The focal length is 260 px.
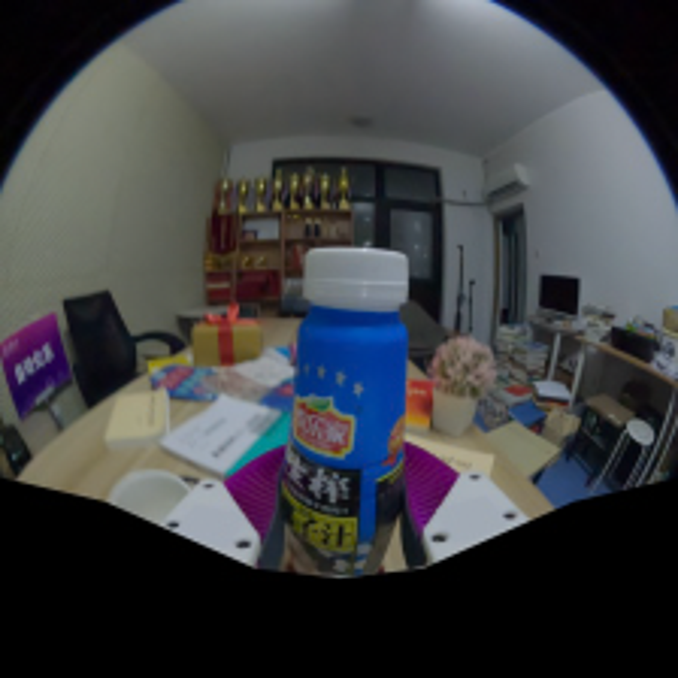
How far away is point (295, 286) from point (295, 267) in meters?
0.224

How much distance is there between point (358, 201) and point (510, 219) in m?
2.235

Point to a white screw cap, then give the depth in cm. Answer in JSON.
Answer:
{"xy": [355, 279], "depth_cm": 7.7}

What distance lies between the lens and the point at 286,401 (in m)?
0.504

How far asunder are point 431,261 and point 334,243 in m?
1.384

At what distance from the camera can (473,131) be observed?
86.23 inches

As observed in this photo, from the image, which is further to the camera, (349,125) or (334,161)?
(334,161)

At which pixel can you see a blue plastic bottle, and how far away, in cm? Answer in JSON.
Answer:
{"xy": [346, 410], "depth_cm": 8.0}

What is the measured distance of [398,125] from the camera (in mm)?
2434

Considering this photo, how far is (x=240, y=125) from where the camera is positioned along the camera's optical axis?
7.388ft

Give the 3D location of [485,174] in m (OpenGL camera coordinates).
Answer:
(2.230, 2.513, -2.998)

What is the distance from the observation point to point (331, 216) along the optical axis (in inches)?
117.20

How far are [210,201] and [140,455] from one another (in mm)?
3336

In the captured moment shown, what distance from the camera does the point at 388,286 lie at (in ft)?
0.260

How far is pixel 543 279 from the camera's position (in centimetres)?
212.8

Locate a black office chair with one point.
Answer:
(107,340)

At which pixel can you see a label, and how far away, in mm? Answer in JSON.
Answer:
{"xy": [328, 485], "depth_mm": 82}

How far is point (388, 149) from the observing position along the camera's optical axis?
2.929 meters

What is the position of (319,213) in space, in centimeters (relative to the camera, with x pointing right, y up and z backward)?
(-25.6, 148.6, -292.0)

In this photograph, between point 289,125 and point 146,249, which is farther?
point 289,125

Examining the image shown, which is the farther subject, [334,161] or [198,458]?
[334,161]
